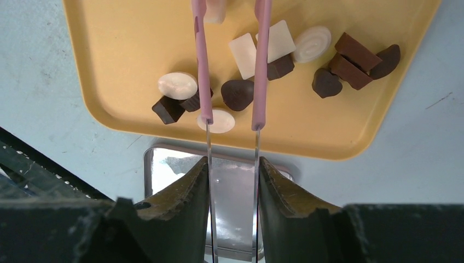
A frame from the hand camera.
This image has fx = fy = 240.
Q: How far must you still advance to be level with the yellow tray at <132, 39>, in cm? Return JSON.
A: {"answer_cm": 13.0}
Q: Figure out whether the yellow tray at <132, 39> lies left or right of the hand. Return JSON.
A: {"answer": "left"}
